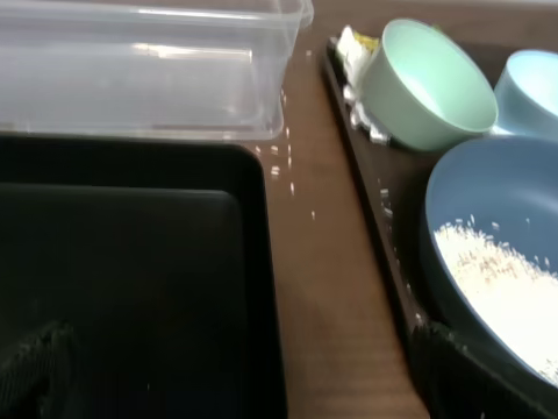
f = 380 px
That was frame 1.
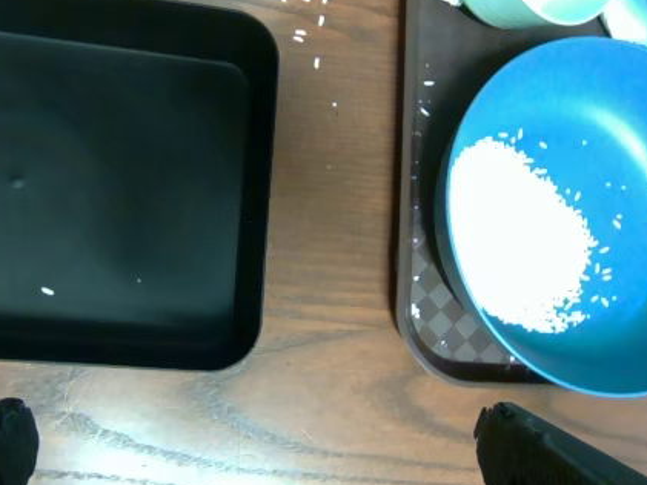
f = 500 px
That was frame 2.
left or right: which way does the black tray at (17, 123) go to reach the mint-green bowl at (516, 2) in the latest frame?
right

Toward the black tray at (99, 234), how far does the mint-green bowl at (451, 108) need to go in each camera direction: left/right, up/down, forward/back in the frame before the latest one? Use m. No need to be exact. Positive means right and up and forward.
[-0.28, -0.11, -0.10]

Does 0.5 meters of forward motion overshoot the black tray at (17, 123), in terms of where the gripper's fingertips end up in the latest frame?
yes

